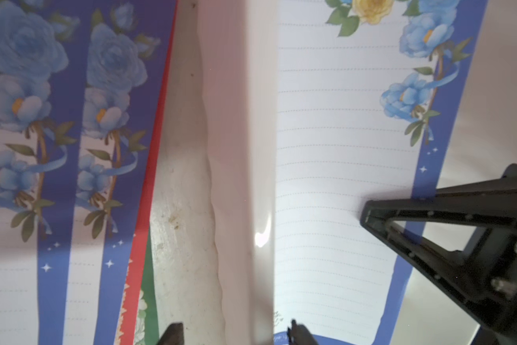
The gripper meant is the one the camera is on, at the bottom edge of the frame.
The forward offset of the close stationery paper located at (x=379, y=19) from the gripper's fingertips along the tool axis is 3.4 inches.
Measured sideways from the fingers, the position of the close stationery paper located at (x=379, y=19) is 2.7 inches to the right.
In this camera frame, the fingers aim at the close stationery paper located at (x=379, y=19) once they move up.
